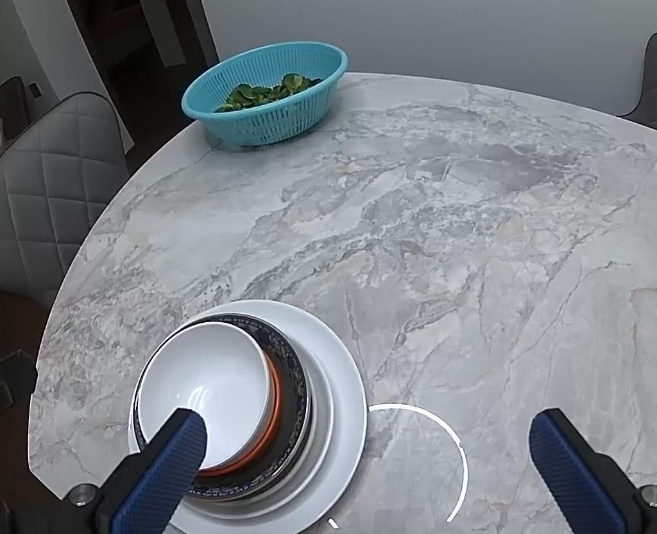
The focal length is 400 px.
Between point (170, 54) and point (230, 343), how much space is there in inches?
125.87

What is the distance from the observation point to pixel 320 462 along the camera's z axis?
261mm

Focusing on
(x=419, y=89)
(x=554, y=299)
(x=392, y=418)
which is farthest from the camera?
(x=419, y=89)

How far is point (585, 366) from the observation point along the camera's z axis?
292 mm

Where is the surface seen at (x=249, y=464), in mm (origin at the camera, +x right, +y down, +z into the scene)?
(-55, 129, 235)

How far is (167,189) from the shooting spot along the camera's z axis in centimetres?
54.8

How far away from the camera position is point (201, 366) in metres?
0.28

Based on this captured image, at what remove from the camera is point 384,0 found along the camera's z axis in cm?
87.2

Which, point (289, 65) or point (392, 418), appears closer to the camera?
point (392, 418)

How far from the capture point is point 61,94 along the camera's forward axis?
58.74 inches

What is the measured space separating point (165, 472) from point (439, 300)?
31.5 centimetres

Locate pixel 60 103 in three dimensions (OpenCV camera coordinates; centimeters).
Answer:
(-57.5, -35.7, 64.1)

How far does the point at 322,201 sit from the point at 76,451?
40.5cm

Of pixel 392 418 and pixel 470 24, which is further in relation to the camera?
pixel 470 24

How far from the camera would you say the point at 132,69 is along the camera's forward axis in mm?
2867

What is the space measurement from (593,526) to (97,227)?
0.64m

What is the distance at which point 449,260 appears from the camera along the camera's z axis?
0.39 metres

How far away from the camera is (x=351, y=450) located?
0.27 metres

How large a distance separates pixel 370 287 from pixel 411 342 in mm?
72

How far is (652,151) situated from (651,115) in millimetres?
463

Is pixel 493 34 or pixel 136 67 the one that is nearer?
pixel 493 34

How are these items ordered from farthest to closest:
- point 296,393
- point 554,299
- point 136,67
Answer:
1. point 136,67
2. point 554,299
3. point 296,393

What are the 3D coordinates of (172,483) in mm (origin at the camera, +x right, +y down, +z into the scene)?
(-42, 55, 85)
